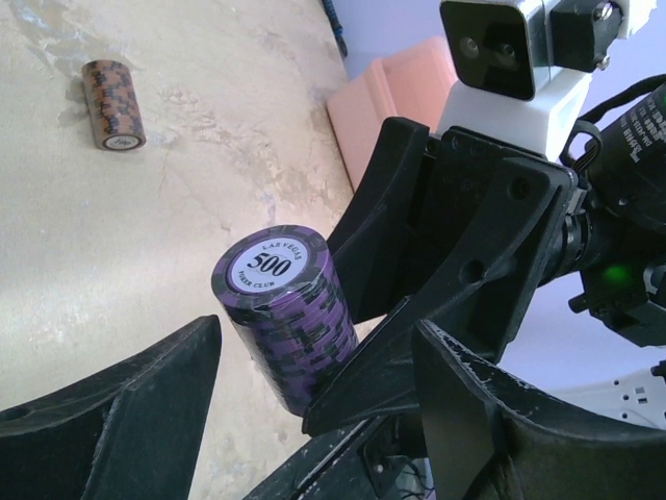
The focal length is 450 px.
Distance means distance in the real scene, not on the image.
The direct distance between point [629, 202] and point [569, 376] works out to 68.6 centimetres.
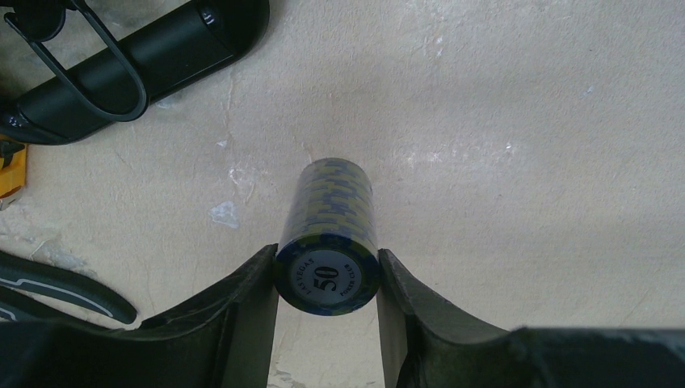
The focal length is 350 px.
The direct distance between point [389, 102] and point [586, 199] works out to 12.1 centimetres.
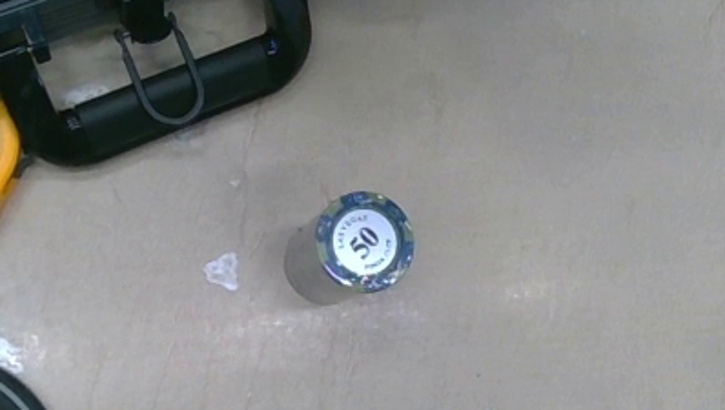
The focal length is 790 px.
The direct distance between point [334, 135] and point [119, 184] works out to 10.5 centimetres.
